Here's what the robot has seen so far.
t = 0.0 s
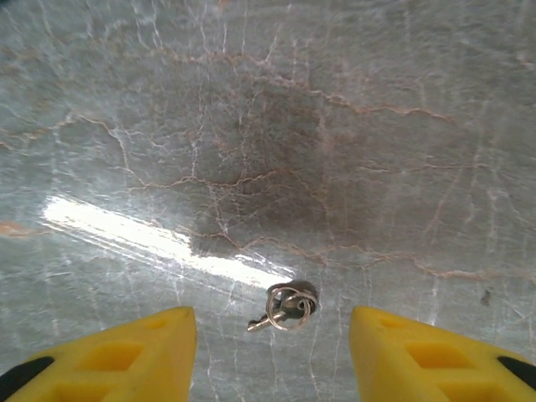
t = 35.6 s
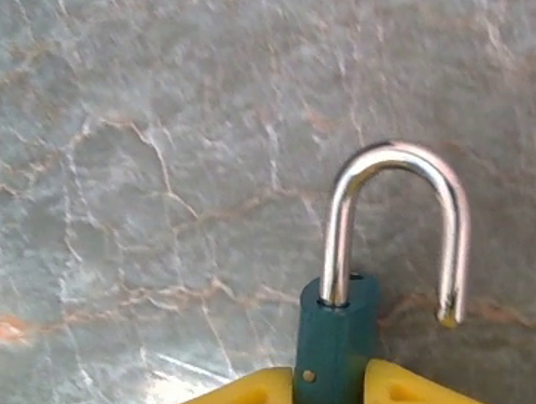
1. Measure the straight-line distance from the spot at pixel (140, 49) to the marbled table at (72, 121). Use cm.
2
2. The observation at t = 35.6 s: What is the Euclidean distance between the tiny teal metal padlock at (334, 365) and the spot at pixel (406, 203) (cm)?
3
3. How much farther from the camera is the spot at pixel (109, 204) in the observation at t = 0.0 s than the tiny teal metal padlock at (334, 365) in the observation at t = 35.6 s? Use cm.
3
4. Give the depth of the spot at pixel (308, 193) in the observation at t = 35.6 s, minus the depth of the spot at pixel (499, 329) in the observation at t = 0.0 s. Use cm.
-2
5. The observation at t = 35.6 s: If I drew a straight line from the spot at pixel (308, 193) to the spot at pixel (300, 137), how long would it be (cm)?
1
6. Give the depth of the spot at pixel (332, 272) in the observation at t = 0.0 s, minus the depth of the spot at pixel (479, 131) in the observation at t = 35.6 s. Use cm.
3
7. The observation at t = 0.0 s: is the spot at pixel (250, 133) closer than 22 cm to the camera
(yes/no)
Yes.
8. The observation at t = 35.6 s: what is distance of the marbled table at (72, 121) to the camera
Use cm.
13
